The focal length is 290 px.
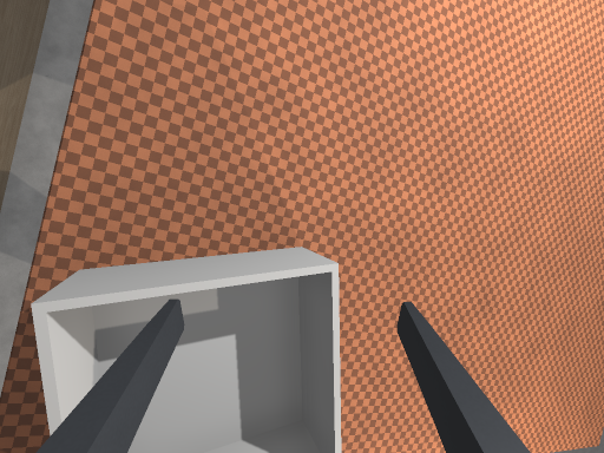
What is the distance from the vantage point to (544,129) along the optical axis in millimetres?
463

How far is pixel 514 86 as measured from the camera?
0.43m

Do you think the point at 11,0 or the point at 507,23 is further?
the point at 11,0

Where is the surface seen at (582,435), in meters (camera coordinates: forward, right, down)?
(0.605, 0.582, 0.435)

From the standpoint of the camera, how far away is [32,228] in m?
0.83

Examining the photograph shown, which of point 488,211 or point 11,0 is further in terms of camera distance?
point 11,0

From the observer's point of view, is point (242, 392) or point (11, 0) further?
point (11, 0)

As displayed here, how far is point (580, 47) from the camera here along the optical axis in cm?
47.7

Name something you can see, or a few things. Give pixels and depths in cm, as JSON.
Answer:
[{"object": "bin", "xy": [224, 356], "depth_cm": 30.6}]

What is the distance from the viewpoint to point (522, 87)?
1.427 ft

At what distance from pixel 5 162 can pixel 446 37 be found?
1.05 m

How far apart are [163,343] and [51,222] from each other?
22.5 cm

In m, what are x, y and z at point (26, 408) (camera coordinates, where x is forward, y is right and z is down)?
(0.249, -0.236, 0.156)

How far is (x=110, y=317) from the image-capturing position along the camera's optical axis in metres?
0.26

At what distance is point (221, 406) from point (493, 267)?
428 millimetres

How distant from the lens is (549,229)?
494 millimetres

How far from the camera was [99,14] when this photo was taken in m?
0.24

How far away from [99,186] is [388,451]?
0.48 meters
